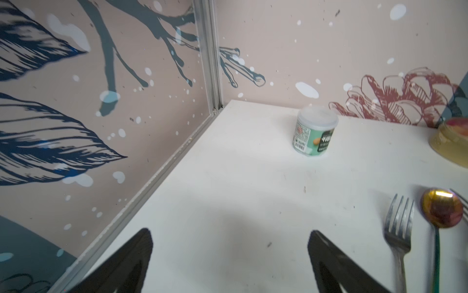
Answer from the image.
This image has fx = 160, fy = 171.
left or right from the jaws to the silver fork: right
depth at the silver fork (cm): 20.5
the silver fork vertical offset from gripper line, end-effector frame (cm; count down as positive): 10.6
